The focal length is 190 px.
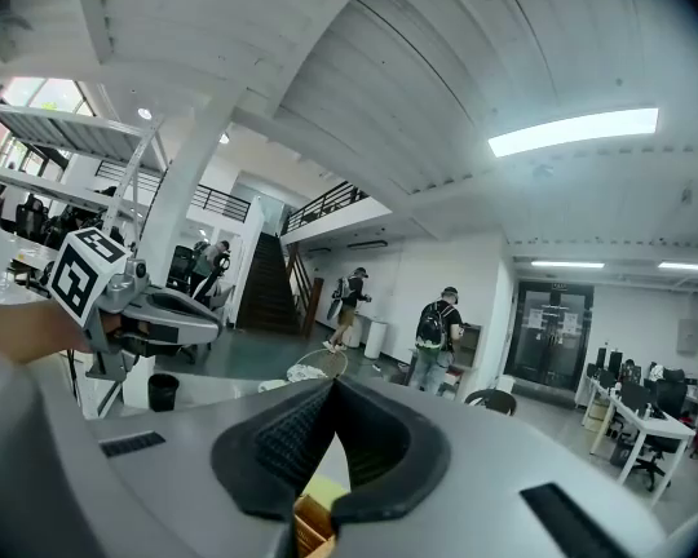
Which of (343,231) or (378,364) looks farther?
(343,231)

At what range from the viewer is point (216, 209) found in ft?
19.05

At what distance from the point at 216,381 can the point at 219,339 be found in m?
1.08

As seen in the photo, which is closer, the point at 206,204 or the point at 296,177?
the point at 206,204

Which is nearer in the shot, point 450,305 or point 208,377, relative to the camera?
point 208,377

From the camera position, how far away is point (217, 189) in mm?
5634

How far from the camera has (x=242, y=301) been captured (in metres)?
3.17

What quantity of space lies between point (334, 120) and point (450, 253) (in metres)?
2.81

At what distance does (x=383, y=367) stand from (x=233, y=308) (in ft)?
9.26

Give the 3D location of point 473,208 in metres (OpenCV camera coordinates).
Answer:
(1.800, -1.009, 2.475)

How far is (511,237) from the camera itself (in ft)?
9.31

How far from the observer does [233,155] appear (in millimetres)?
5670

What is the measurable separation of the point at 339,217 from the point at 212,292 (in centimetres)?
283.7

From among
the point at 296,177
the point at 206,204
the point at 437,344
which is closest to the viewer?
the point at 437,344

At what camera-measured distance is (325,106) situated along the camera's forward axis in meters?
1.47

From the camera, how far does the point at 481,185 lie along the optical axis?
1.82 metres

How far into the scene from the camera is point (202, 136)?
43.91 inches

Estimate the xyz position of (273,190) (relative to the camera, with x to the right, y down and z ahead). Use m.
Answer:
(-2.963, -3.521, 7.005)

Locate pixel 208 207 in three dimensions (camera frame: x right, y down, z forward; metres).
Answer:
(-4.855, -2.522, 5.636)

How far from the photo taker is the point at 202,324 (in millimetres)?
179

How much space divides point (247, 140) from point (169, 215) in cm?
715.4

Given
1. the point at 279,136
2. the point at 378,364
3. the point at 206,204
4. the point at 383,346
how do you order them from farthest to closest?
the point at 206,204
the point at 383,346
the point at 378,364
the point at 279,136

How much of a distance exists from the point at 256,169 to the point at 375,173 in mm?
6085
